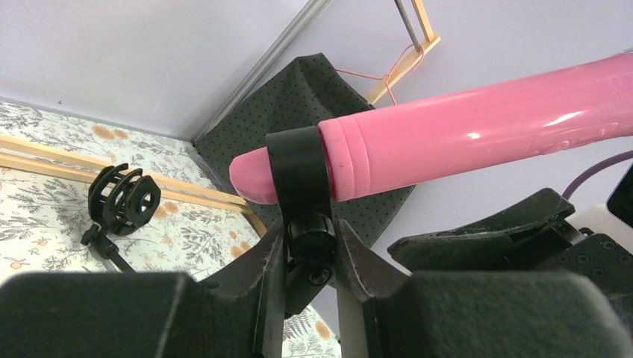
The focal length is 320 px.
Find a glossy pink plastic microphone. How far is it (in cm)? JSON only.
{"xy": [398, 145], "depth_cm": 11.7}
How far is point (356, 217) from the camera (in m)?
0.71
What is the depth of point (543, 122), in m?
0.12
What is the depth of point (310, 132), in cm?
12.1
